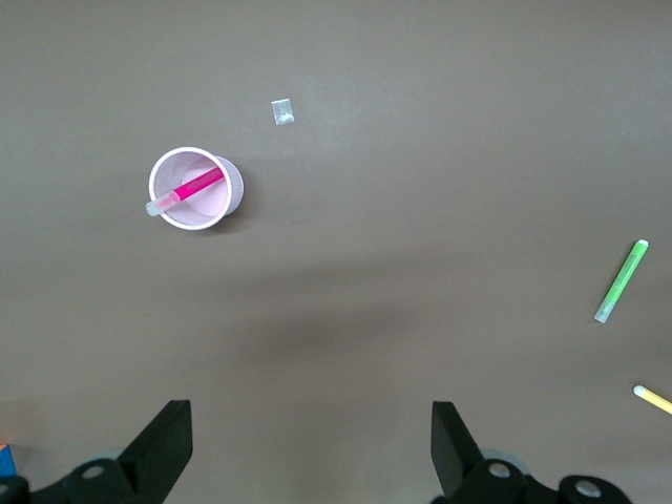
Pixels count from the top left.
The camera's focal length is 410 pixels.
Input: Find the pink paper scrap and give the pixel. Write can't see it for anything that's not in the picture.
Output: can't see it
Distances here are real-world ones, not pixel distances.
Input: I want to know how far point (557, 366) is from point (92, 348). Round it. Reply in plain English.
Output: I'd say 27 inches.
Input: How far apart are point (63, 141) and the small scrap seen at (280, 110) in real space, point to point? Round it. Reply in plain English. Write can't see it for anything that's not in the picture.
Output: The distance is about 11 inches.
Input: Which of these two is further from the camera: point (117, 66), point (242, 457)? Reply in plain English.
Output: That's point (242, 457).
